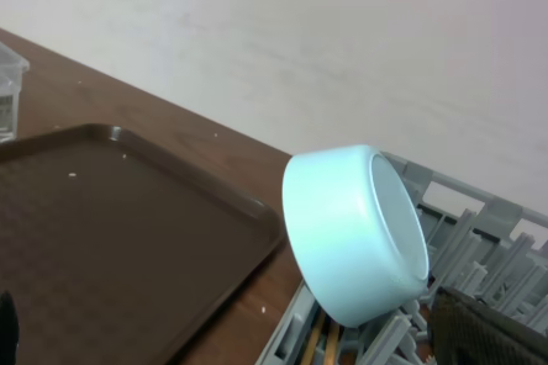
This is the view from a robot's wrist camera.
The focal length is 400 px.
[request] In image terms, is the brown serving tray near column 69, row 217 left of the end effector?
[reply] yes
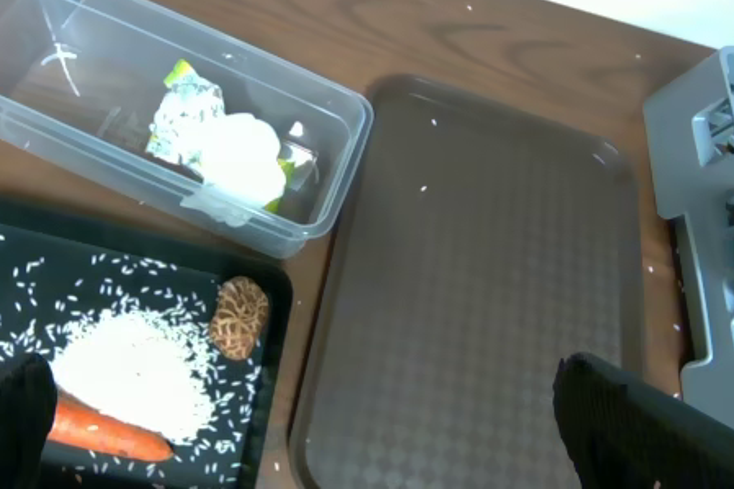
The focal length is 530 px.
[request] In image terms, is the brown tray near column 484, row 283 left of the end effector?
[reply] no
